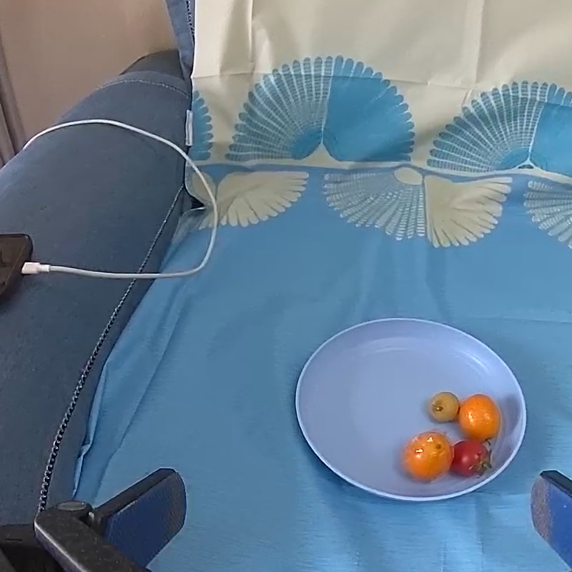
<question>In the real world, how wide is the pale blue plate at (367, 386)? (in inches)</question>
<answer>7.5</answer>
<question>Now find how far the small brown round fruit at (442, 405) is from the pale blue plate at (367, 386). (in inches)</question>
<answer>2.8</answer>
